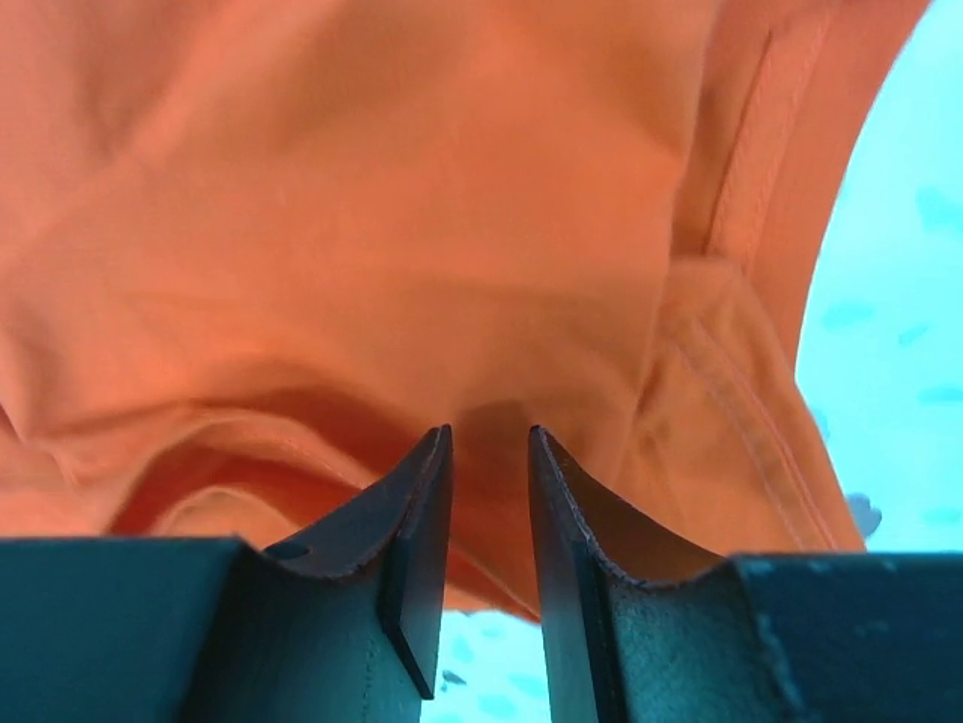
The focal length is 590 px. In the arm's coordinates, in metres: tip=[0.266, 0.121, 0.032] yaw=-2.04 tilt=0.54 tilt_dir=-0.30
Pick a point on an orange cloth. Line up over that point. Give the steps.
Orange cloth: pixel (312, 232)
Where the gripper would land: (491, 427)
Gap right in the picture: about -0.042 m
Gap up in the picture: about 0.050 m
Picture right, in the arm's axes = (cos(yaw), sin(yaw)) = (cos(-2.04), sin(-2.04)) = (-0.452, -0.892)
Picture up, in the arm's axes = (-sin(yaw), cos(yaw)) = (0.892, -0.452)
Move = gap right * picture right + gap up * picture up = -0.042 * (-0.452, -0.892) + 0.050 * (0.892, -0.452) = (0.064, 0.015) m
Target = tip + move = (0.266, 0.121) + (0.064, 0.015) = (0.330, 0.136) m
Distance to move = sqrt(0.064^2 + 0.015^2) = 0.066 m
Lined up to begin with (within 0.02 m)? 0.066 >= 0.02, so no
